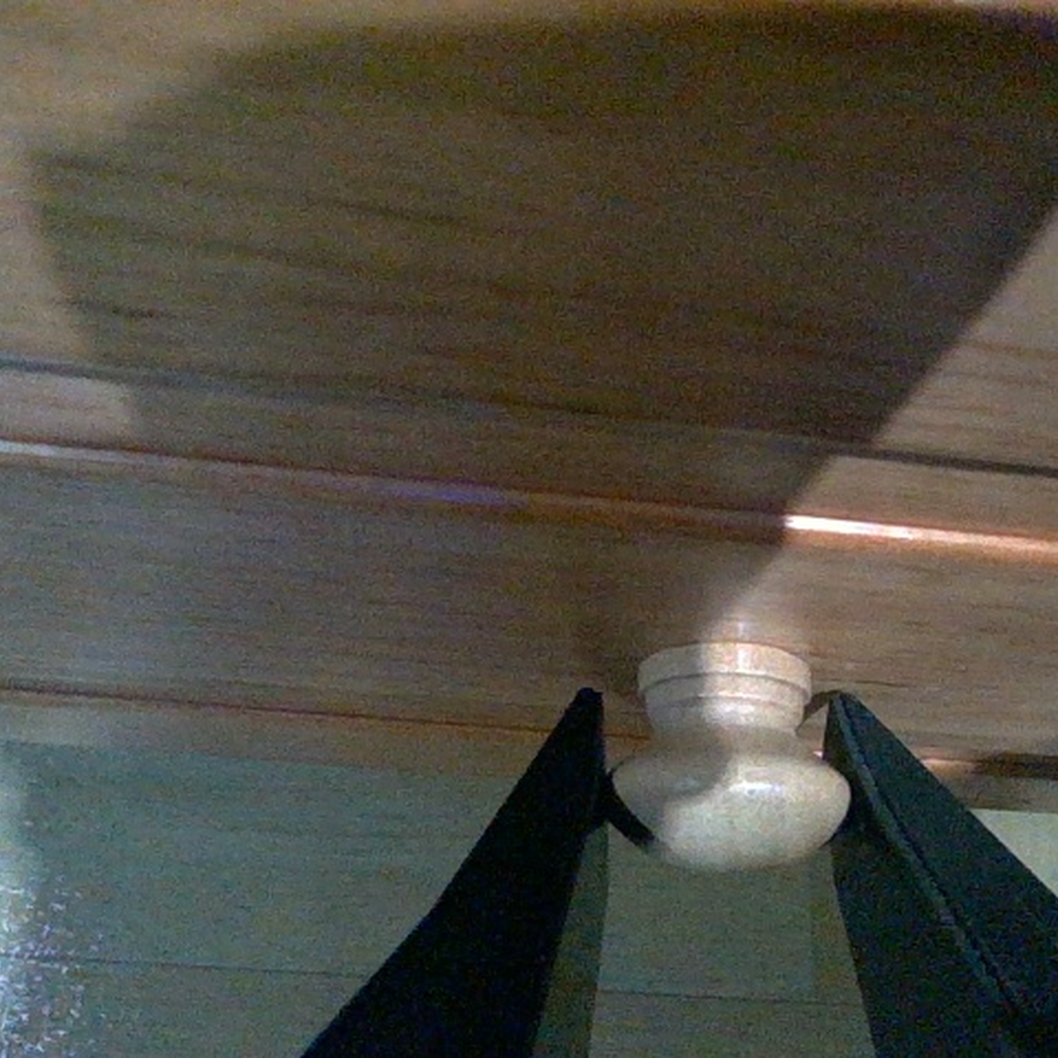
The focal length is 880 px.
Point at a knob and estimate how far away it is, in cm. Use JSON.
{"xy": [726, 763], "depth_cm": 7.7}
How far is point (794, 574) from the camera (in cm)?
7.4
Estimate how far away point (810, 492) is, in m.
0.07
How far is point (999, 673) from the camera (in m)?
0.09
